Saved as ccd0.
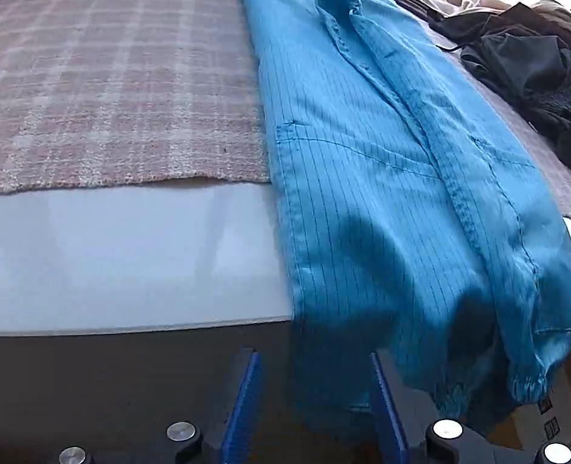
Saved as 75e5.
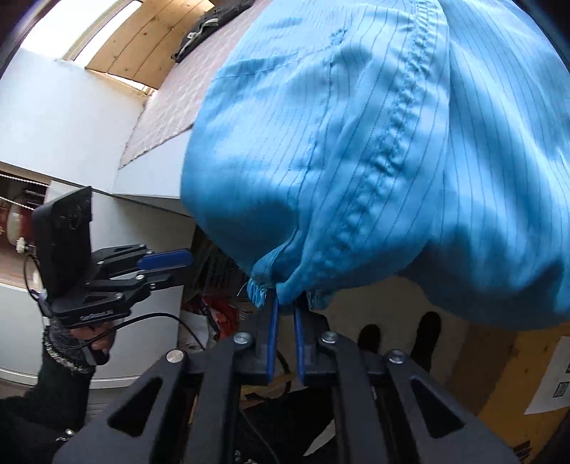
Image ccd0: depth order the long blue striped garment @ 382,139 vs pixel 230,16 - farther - pixel 230,16
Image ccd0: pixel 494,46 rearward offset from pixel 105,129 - 0.293 m
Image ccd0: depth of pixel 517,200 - 0.246 m
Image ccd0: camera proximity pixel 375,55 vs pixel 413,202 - pixel 413,202
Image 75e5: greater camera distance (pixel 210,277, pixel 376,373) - pixel 210,277
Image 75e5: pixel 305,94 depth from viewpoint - 0.099 m
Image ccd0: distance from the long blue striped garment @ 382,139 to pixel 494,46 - 0.440 m
